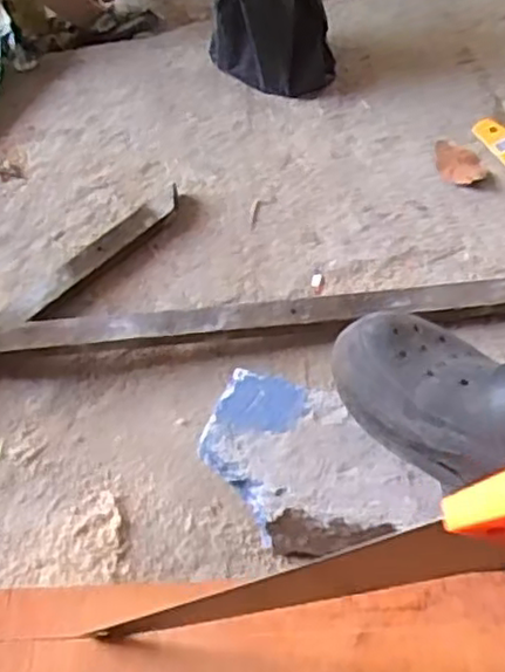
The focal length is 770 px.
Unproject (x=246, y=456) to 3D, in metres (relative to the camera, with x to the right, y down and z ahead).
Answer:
(-0.005, 0.095, 0.634)

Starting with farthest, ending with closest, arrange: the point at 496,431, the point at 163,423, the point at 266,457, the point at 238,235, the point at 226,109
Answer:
the point at 226,109, the point at 238,235, the point at 163,423, the point at 266,457, the point at 496,431

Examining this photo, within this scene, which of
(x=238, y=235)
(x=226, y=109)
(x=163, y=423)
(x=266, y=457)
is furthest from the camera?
(x=226, y=109)

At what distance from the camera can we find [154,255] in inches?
32.25

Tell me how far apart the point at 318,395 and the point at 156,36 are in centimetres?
61.3

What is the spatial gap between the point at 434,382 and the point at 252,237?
308mm

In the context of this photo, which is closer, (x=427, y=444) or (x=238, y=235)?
(x=427, y=444)

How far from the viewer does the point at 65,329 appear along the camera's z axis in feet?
2.386

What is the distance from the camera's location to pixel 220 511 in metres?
0.689

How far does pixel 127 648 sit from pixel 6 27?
743 millimetres

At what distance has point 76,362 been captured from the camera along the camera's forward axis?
754mm

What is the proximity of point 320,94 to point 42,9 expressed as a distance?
0.395 meters

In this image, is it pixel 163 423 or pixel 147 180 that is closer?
pixel 163 423

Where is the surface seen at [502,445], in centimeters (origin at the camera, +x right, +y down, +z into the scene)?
(17.2, 7.4, 54.6)

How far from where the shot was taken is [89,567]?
2.178 feet

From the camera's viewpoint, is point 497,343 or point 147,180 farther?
point 147,180

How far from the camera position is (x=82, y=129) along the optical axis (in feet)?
3.007

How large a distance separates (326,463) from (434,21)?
700 millimetres

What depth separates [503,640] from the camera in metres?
0.559

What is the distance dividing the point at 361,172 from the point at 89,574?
51.6cm

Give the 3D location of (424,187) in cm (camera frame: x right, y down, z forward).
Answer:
(19.6, -16.9, 86.8)

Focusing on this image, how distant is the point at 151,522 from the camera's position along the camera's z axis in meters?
0.683

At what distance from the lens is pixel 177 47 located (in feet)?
3.264
